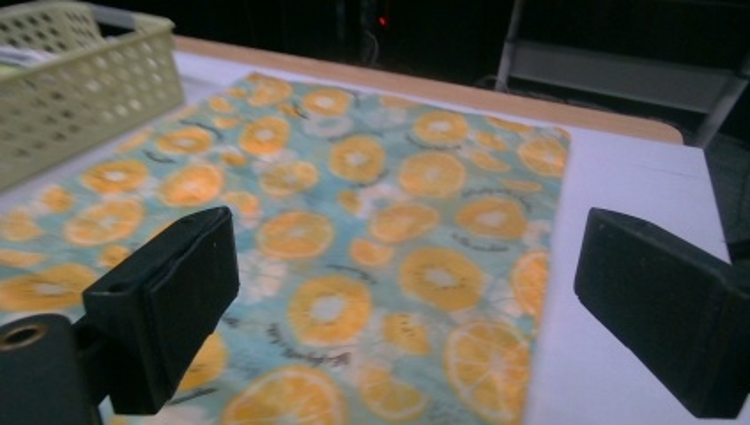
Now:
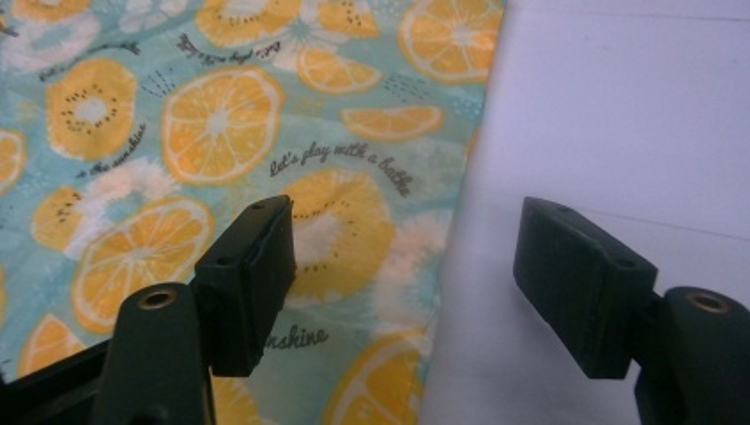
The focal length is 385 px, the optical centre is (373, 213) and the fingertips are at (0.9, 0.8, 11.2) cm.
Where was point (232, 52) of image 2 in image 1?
[435, 145]
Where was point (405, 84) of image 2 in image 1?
[522, 173]
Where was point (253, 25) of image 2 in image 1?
[444, 136]
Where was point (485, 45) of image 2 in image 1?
[559, 163]
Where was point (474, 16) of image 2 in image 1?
[554, 151]
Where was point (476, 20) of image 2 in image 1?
[555, 153]
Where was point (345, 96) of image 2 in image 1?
[495, 172]
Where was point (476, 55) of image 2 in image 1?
[556, 167]
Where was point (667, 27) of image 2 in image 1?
[648, 173]
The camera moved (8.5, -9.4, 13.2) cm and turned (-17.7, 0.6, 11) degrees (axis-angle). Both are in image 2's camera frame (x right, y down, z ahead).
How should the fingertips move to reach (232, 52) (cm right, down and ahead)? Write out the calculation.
Same point in image 1: (435, 145)
Lens distortion: small
With the camera's turn undone = (435, 145) rotated by (17.7, -0.6, -11) degrees = (410, 0)
Parallax in x = 410 − 232 = 178 px
Pixels from centre = 410 − 373 = 37 px
Depth = (focal length × move right − pixels from centre × move ahead) / parallax = (385 × 8.5 − 37 × 13.2) / 178 = (3272.5 − 488.4) / 178 = 2784.1 / 178 = 15.6 cm
Right of the camera = (x − centre x) × depth / focal length = (232 − 373) × 15.6 / 385 = -5.7 cm
Down from the camera = (y − centre y) × depth / focal length = (52 − 213) × 15.6 / 385 = -6.5 cm
Offset = (right, down, depth) − fingertips = (-5.7, -6.5, 15.6) − (0.9, 0.8, 11.2) = (-6.6, -7.3, 4.4) cm
Would the fingertips close on that exact spot? no
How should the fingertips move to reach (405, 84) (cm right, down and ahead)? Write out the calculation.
Same point in image 1: (522, 173)
Lens distortion: small
With the camera's turn undone = (522, 173) rotated by (17.7, -0.6, -11) degrees = (508, 14)
Parallax in x = 508 − 405 = 103 px
Pixels from centre = 508 − 373 = 135 px
Depth = (focal length × move right − pixels from centre × move ahead) / parallax = (385 × 8.5 − 135 × 13.2) / 103 = (3272.5 − 1782) / 103 = 1490.5 / 103 = 14.5 cm
Right of the camera = (x − centre x) × depth / focal length = (405 − 373) × 14.5 / 385 = 1.2 cm
Down from the camera = (y − centre y) × depth / focal length = (84 − 213) × 14.5 / 385 = -4.9 cm
Offset = (right, down, depth) − fingertips = (1.2, -4.9, 14.5) − (0.9, 0.8, 11.2) = (0.3, -5.7, 3.3) cm
Would the fingertips close on that exact spot? no
